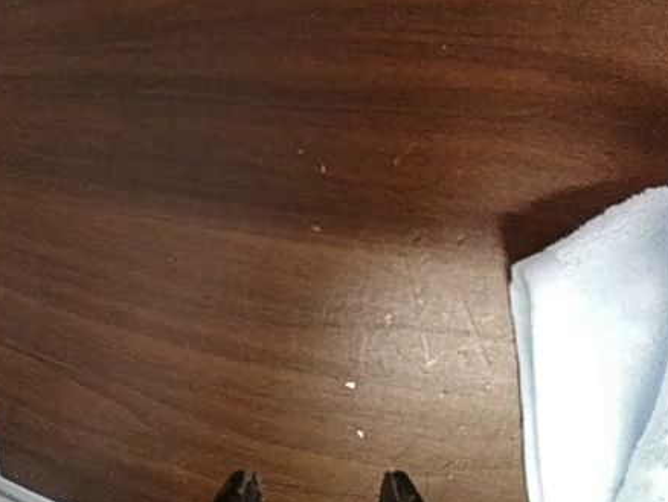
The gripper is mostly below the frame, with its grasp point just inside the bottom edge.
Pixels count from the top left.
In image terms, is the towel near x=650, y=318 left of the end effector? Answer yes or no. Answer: No.
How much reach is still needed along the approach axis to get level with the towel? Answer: Approximately 0.045 meters.
